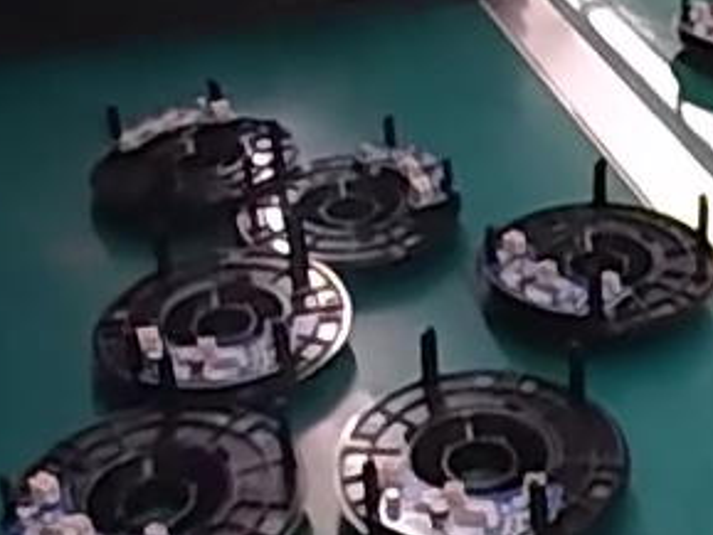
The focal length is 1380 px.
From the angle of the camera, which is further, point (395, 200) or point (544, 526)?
point (395, 200)

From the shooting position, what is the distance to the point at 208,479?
1.652 ft

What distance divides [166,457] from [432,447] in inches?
3.81

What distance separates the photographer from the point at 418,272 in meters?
0.614

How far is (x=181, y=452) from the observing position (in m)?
0.516

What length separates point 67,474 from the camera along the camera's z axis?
0.515 m

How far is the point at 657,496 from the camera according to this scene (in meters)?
0.496

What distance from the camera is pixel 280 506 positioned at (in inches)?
19.26

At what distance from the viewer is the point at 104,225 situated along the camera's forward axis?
0.690 m

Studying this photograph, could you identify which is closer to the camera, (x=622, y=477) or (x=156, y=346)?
(x=622, y=477)

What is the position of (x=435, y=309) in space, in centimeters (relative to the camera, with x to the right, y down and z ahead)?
(3.4, 1.8, 60.3)

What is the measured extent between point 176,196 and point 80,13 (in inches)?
12.74

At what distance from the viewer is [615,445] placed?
504mm

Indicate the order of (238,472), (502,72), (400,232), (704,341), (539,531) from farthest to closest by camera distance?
(502,72), (400,232), (704,341), (238,472), (539,531)

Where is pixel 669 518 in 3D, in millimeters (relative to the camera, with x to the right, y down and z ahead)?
(110, 88, 486)

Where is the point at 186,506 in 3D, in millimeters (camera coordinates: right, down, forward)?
(-59, 83, 491)

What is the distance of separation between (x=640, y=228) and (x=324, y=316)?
0.494 ft

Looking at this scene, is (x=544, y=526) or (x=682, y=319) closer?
(x=544, y=526)

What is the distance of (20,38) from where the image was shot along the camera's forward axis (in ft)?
2.938

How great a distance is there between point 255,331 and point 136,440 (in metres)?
0.071

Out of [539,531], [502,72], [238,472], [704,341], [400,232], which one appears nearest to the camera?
[539,531]

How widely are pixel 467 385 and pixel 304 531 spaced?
3.53 inches

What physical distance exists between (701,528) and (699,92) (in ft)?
1.164
